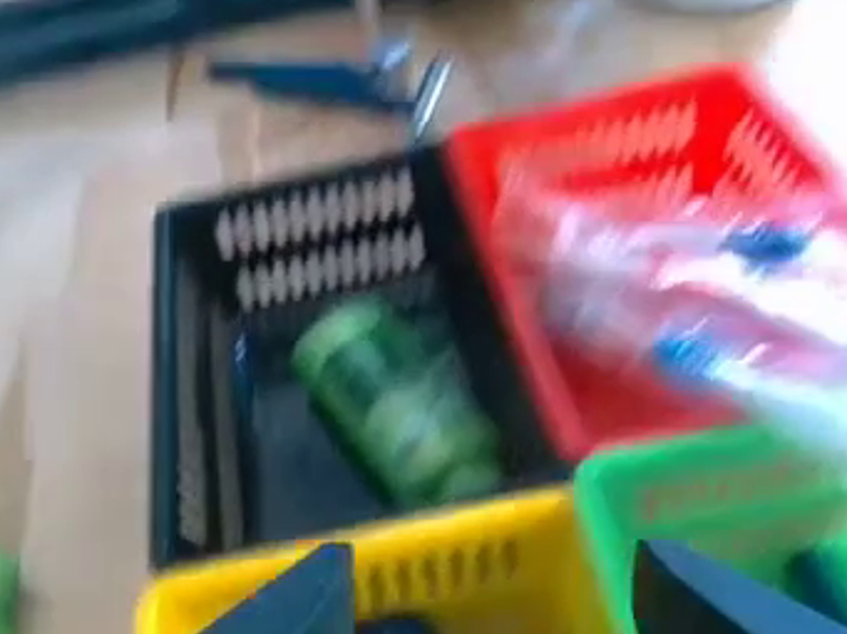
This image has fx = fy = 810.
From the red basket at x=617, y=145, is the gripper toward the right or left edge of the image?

left

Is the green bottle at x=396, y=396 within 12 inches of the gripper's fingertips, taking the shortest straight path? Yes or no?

yes

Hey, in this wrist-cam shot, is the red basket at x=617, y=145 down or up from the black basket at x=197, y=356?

up

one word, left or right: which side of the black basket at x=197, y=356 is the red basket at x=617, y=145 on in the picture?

right

